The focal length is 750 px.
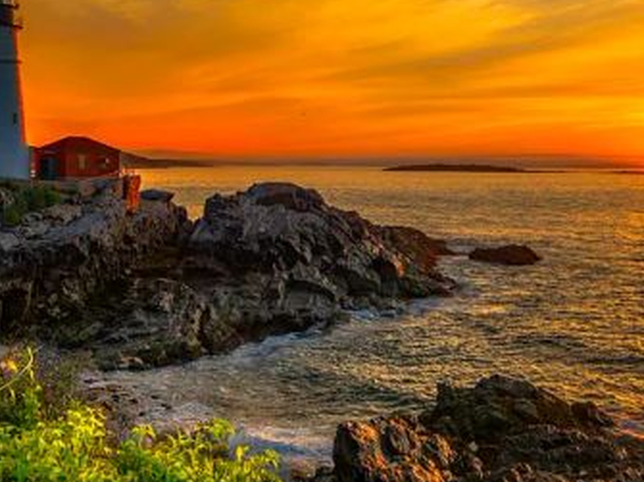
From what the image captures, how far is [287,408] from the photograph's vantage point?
25.2 meters

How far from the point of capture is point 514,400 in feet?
74.4

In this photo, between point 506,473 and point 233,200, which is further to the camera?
point 233,200

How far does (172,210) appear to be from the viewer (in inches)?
2184

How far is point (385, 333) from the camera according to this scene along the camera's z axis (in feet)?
118

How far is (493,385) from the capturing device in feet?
76.6

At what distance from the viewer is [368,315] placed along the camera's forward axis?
39.7 metres

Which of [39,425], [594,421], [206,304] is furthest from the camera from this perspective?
[206,304]

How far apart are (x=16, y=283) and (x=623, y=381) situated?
2707 cm

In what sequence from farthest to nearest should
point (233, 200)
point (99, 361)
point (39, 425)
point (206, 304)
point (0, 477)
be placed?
1. point (233, 200)
2. point (206, 304)
3. point (99, 361)
4. point (39, 425)
5. point (0, 477)

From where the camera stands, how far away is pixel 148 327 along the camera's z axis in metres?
31.6

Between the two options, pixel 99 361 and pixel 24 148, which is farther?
pixel 24 148

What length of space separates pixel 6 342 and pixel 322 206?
26365 millimetres

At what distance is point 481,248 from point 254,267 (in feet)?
100.0

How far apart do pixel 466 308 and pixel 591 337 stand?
7.67 metres

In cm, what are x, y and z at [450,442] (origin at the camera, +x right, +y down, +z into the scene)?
(334, 533, 2027)

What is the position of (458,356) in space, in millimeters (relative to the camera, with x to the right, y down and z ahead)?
(5651, 4877, 32485)

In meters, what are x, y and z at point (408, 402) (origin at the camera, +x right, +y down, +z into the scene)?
(2.88, 5.52, 26.10)

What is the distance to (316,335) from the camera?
35.3 m

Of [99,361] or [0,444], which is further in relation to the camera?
[99,361]

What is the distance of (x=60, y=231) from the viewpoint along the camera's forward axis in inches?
1604

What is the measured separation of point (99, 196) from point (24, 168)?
1486 centimetres

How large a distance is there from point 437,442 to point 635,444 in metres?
5.50
